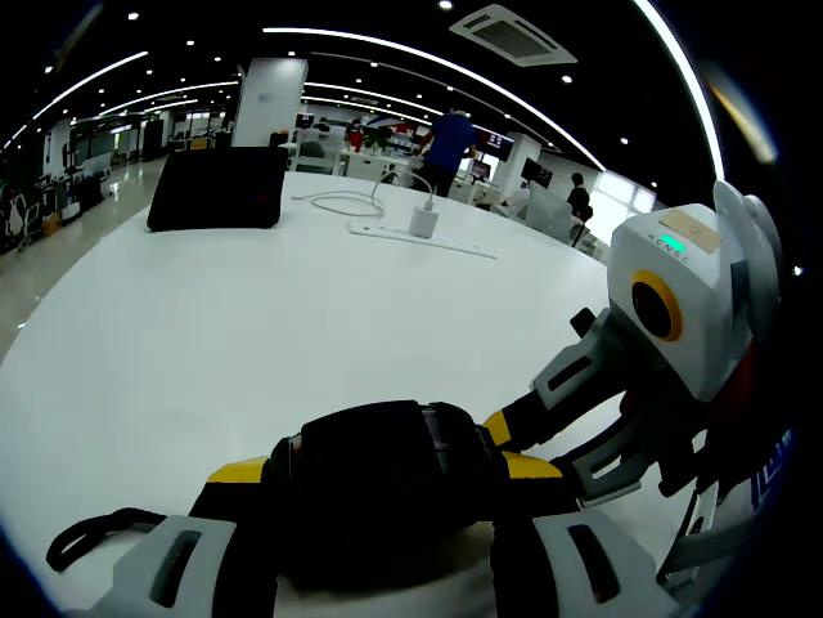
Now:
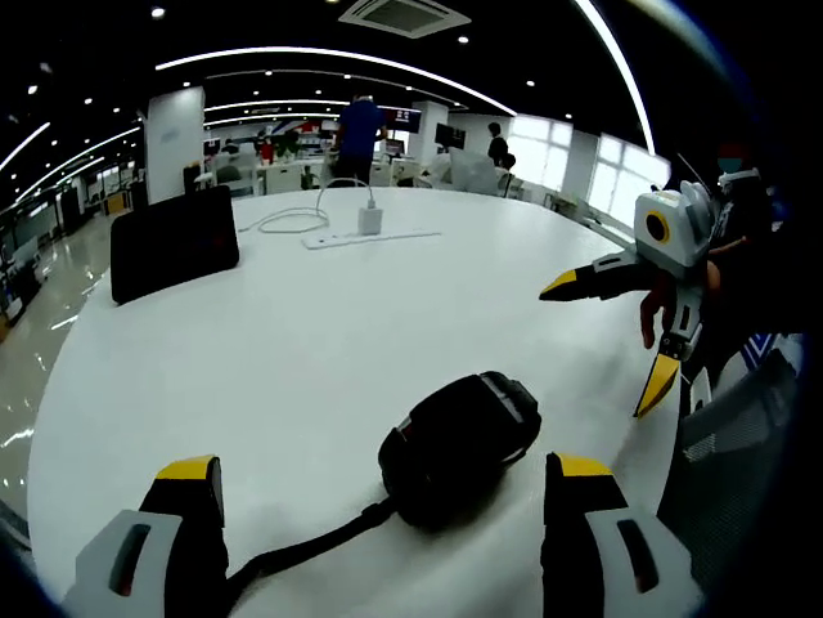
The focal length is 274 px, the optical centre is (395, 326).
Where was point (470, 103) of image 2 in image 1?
[562, 146]
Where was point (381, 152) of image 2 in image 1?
[466, 171]
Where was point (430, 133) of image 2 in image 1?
[518, 165]
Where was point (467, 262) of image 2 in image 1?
[510, 292]
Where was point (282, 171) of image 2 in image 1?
[365, 162]
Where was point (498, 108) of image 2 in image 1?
[588, 159]
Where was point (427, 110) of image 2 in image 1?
[520, 142]
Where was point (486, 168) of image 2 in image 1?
[563, 214]
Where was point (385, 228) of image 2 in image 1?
[436, 235]
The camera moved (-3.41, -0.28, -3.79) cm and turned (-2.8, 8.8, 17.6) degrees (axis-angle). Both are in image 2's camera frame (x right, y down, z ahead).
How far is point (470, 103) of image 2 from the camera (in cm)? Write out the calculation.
In image 1: (562, 146)
Lens distortion: too large to triangulate
Estimated depth ≈ 446.1 cm
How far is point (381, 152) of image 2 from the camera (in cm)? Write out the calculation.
In image 1: (466, 171)
Lens distortion: too large to triangulate
Estimated depth ≈ 309.2 cm
